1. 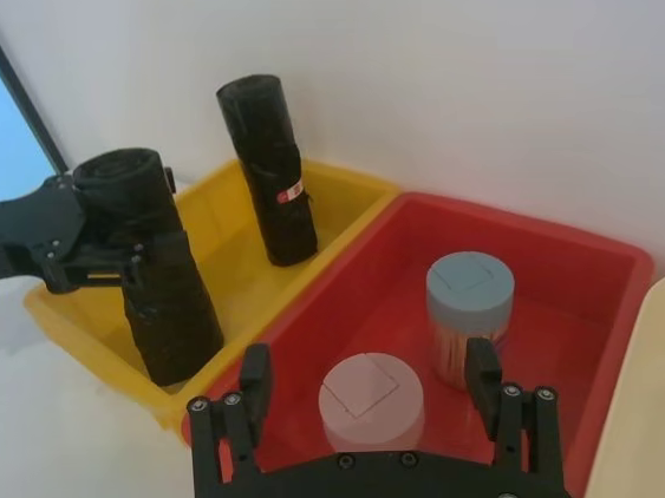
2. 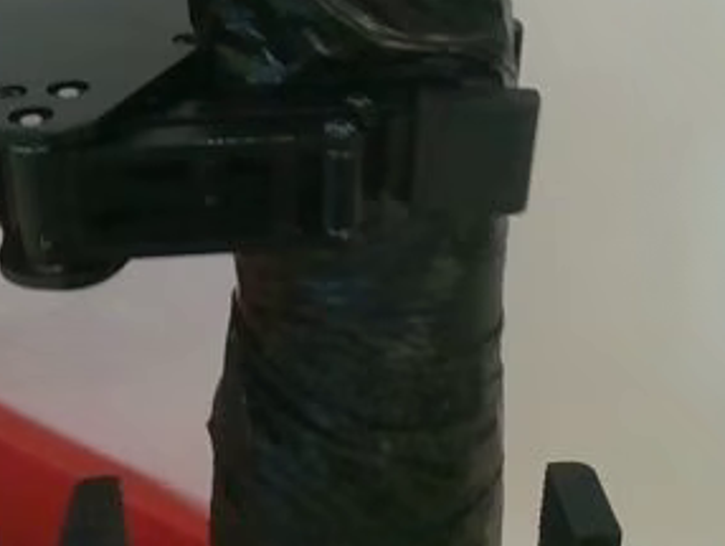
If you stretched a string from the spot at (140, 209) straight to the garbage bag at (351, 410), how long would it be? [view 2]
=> I get 5.4 centimeters.
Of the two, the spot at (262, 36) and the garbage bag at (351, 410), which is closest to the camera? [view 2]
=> the spot at (262, 36)
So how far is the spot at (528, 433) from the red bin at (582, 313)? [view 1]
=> Roughly 21.3 centimeters in a straight line.
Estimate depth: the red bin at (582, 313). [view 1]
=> Looks like 31.8 centimeters.
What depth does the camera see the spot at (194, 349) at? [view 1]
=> Roughly 31.9 centimeters from the viewpoint.
